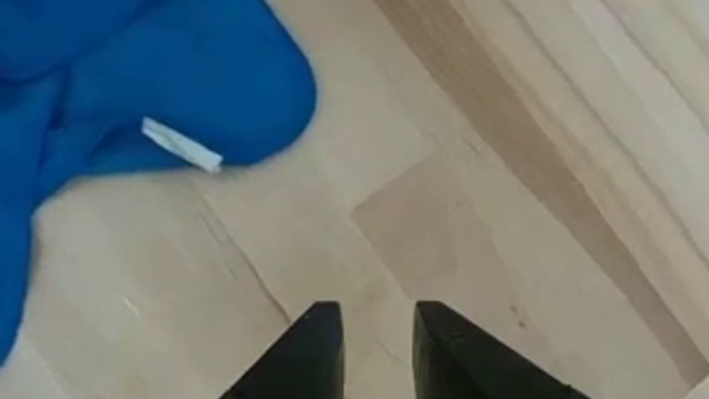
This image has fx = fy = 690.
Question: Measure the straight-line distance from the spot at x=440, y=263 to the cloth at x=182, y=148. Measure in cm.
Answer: It's about 12.0 centimetres.

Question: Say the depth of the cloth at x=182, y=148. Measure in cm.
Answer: Approximately 27.7 centimetres.

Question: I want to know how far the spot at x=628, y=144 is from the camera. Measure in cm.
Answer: 31.7 centimetres, roughly.

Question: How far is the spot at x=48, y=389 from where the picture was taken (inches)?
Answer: Estimated at 10.8 inches.

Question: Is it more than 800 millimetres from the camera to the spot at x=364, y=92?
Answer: No

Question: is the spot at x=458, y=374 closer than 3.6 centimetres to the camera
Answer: No

